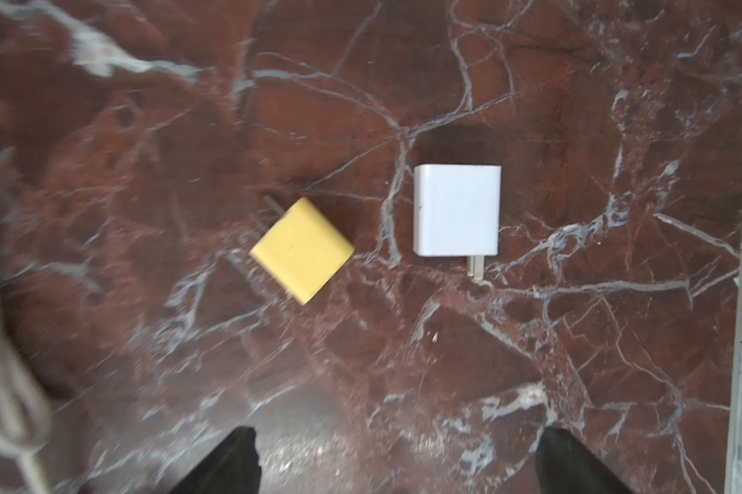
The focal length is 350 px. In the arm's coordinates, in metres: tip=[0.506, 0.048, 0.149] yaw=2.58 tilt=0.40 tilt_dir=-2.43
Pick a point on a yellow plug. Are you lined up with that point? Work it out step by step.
Yellow plug: at (301, 250)
Where the gripper would land: (374, 307)
Offset right in the image: about -0.043 m
Offset up in the image: about 0.038 m
Image right, in the arm's axes = (cos(yaw), sin(yaw)) = (cos(2.58), sin(2.58)) = (-0.846, 0.533)
Image up, in the arm's axes = (-sin(yaw), cos(yaw)) = (-0.533, -0.846)
Move = offset right * image right + offset up * image up = -0.043 * (-0.846, 0.533) + 0.038 * (-0.533, -0.846) = (0.016, -0.055) m
Target = tip + move = (0.506, 0.048) + (0.016, -0.055) = (0.522, -0.007) m
Distance to move = sqrt(0.016^2 + (-0.055)^2) = 0.057 m
Lined up (within 0.02 m)? 0.057 >= 0.02, so no
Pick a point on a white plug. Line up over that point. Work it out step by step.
White plug: at (456, 210)
Where the gripper would land: (374, 307)
Offset right in the image: about 0.046 m
Offset up in the image: about 0.060 m
Image right, in the arm's axes = (cos(yaw), sin(yaw)) = (cos(2.58), sin(2.58)) = (-0.846, 0.533)
Image up, in the arm's axes = (-sin(yaw), cos(yaw)) = (-0.533, -0.846)
Move = offset right * image right + offset up * image up = 0.046 * (-0.846, 0.533) + 0.060 * (-0.533, -0.846) = (-0.071, -0.026) m
Target = tip + move = (0.506, 0.048) + (-0.071, -0.026) = (0.435, 0.022) m
Distance to move = sqrt((-0.071)^2 + (-0.026)^2) = 0.076 m
Lined up already (within 0.02 m)? 0.076 >= 0.02, so no
